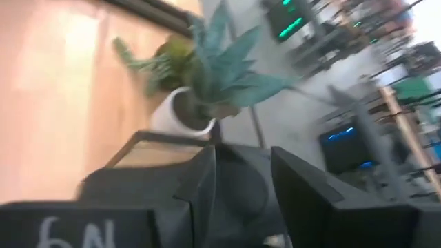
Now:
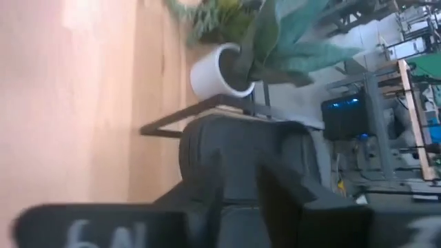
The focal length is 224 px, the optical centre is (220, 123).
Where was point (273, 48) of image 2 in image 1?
[210, 84]
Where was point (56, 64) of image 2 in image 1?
[2, 124]
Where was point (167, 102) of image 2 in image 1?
hidden
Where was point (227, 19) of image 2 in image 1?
[178, 67]
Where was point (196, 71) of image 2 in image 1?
[156, 117]
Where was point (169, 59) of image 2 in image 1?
[127, 109]
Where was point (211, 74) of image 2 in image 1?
[167, 118]
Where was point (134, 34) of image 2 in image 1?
[90, 89]
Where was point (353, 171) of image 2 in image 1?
hidden
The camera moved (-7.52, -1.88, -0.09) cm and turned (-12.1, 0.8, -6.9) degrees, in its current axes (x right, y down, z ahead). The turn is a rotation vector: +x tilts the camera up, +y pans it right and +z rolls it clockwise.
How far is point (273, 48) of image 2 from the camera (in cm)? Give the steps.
In image 1: (210, 84)
Lens distortion: small
Corrected for the turn = (210, 84) rotated by (12.1, -0.8, 6.9) degrees = (214, 31)
Shift in x = 214 - 273 = -59 px
Pixels from centre = 214 - 220 = -6 px
Depth = (focal length * move right - pixels from centre * move ahead) / shift = (224 * (-7.52) - (-6) * (-0.09)) / (-59) = (-1684.48 - 0.54) / (-59) = -1685.02 / (-59) = 28.6 cm
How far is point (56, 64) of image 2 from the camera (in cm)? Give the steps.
In image 1: (2, 124)
Lens distortion: small
Corrected for the turn = (2, 124) rotated by (12.1, -0.8, 6.9) degrees = (-8, 48)
Shift in x = -8 - 56 = -64 px
Pixels from centre = -8 - 220 = -228 px
Depth = (focal length * move right - pixels from centre * move ahead) / shift = (224 * (-7.52) - (-228) * (-0.09)) / (-64) = (-1684.48 - 20.52) / (-64) = -1705 / (-64) = 26.6 cm
